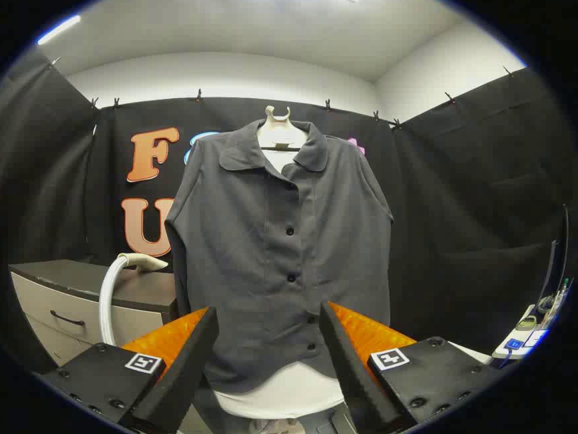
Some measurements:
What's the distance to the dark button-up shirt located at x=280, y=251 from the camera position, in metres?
0.391 m.

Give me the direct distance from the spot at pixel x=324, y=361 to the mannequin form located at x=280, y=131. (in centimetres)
59.5 cm.

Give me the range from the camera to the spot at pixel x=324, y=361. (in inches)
14.1 in.

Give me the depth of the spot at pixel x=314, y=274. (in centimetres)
39.8 cm.

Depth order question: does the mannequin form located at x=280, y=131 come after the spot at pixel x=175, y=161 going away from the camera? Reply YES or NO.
NO.

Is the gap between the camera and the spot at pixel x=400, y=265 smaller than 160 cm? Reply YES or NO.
YES.

